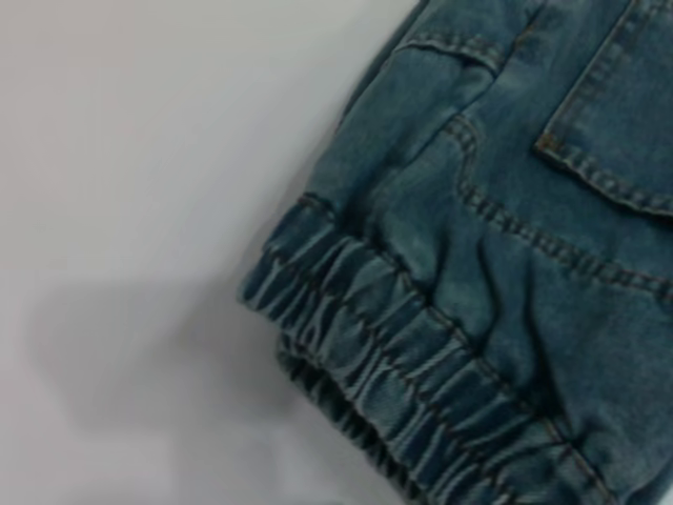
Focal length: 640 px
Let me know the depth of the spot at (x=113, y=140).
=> 261 mm
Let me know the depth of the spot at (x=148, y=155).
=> 260 mm
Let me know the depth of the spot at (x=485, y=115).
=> 266 mm
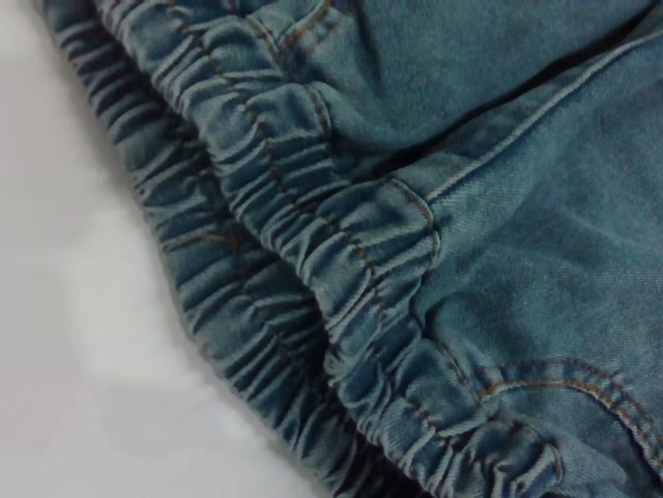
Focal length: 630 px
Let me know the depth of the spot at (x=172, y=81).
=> 178 mm
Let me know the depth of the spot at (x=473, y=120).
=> 233 mm
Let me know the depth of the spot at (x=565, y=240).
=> 242 mm
